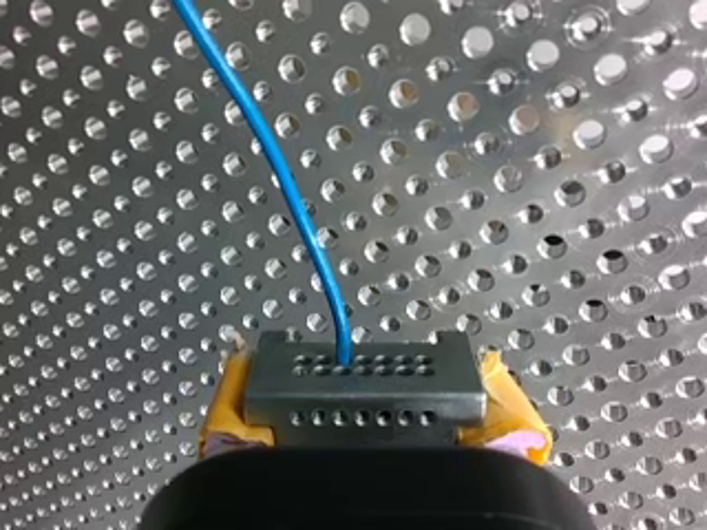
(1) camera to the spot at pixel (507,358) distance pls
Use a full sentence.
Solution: The camera's distance to the spot at pixel (507,358) comes out to 25.5 cm.
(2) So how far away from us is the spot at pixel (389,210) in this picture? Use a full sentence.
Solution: The z-distance from the camera to the spot at pixel (389,210) is 24.3 cm.
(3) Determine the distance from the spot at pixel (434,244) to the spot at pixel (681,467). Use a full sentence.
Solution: From the spot at pixel (434,244) to the spot at pixel (681,467) it is 12.8 cm.
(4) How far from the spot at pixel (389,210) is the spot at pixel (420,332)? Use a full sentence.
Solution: The 3D distance between the spot at pixel (420,332) and the spot at pixel (389,210) comes to 5.2 cm.
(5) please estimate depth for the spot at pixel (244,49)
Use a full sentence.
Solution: Relative to the camera, the spot at pixel (244,49) sits at a depth of 23.2 cm.
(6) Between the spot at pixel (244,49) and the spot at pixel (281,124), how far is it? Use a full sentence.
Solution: The real-world distance between the spot at pixel (281,124) and the spot at pixel (244,49) is approximately 2.8 cm.
